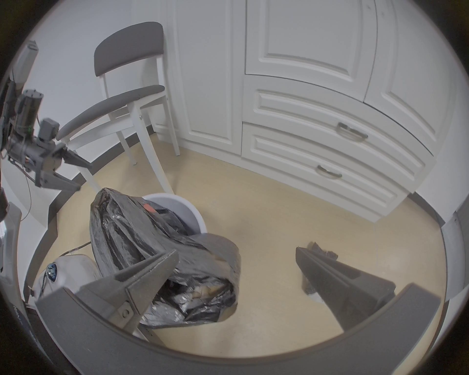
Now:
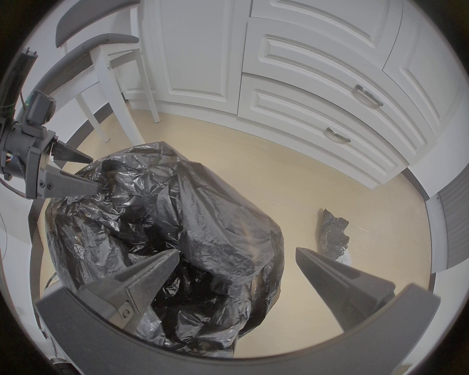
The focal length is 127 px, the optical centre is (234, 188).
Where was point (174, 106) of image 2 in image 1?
[192, 144]
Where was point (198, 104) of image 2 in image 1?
[210, 145]
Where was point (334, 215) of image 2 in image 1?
[325, 248]
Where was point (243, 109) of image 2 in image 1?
[246, 151]
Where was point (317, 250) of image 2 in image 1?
[302, 281]
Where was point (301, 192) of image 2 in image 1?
[292, 225]
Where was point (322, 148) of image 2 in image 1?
[317, 184]
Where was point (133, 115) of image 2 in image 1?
[158, 145]
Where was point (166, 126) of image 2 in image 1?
[185, 160]
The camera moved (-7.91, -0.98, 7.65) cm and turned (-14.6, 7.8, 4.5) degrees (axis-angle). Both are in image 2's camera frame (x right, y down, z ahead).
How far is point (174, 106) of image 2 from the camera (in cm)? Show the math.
Match in image 1: (192, 144)
Lens distortion: too large to triangulate
Depth by eye ~ 55.3 cm
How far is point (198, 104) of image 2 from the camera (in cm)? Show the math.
Match in image 1: (210, 145)
Lens distortion: too large to triangulate
Depth by eye ~ 50.0 cm
